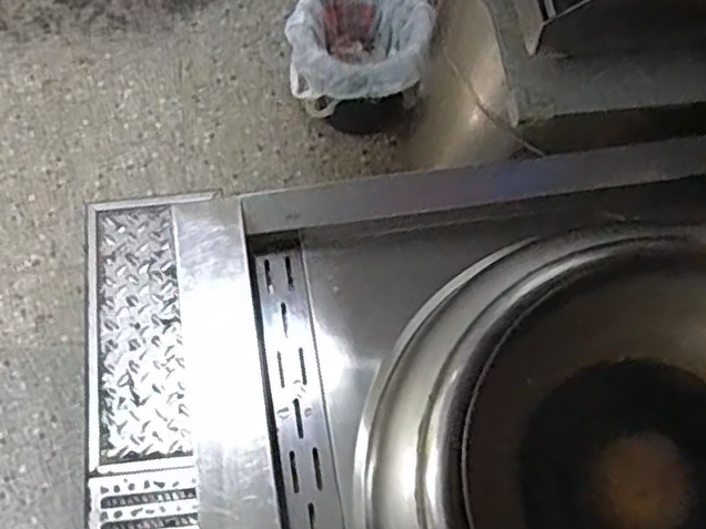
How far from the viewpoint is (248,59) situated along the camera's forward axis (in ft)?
5.669

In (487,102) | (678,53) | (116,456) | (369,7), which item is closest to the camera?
(678,53)

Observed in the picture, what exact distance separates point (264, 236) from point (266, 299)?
0.071 metres

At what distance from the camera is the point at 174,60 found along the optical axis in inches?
68.21

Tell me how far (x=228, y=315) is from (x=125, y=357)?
225 millimetres

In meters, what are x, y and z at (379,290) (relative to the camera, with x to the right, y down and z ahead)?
(0.027, 0.028, 0.777)

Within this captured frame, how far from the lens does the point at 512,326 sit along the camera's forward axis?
0.619m

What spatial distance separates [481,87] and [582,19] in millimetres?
415

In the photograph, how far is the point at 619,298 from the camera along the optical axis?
631 mm

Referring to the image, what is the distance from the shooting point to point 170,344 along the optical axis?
4.808 feet

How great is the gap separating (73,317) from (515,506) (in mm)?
1124

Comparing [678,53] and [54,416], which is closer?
[678,53]

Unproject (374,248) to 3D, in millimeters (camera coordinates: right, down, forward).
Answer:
(22, -16, 773)

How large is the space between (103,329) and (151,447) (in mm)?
267

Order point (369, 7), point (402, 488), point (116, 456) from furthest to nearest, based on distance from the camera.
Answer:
point (369, 7) → point (116, 456) → point (402, 488)

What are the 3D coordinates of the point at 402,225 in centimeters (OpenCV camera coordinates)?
(5.0, -4.0, 76.5)

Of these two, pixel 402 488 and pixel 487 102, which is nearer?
pixel 402 488

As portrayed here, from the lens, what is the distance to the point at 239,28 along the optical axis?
1761 millimetres

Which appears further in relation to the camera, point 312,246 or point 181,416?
point 181,416

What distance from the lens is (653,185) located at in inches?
30.46

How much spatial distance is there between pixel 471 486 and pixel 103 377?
103.7 centimetres

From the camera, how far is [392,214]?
0.754m

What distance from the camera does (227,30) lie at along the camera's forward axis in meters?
1.765
